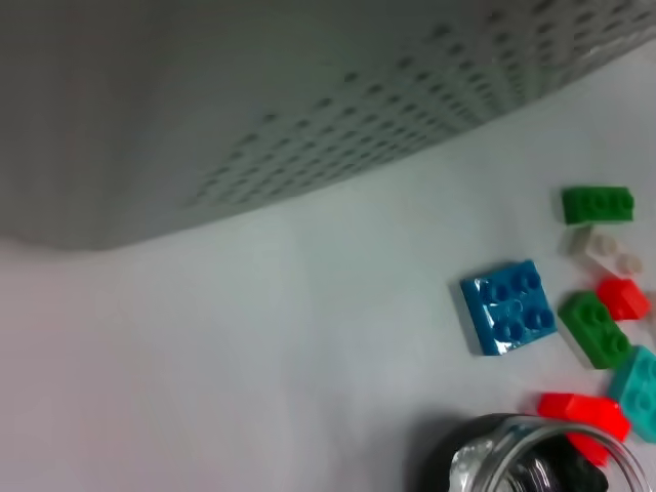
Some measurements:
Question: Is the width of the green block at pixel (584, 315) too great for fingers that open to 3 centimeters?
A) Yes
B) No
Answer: B) No

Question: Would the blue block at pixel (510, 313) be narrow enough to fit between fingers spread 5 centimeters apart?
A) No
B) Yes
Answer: B) Yes

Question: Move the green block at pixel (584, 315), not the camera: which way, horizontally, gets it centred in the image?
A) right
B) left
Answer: B) left

